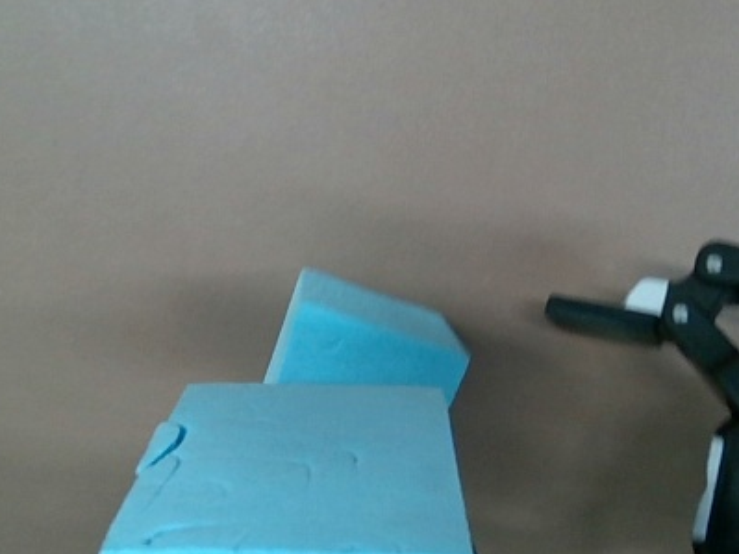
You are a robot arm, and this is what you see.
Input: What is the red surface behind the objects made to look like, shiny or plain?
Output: It's plain, but brownish-grey, not red.
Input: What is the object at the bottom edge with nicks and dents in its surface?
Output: It is a light blue block that looks like foam.
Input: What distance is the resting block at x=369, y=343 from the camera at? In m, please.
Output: 0.207 meters.
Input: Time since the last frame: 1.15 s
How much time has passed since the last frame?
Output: 1.15 s
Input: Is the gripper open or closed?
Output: The gripper looks open, with its visible black finger not touching anything.
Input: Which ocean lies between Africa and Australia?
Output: The Indian Ocean
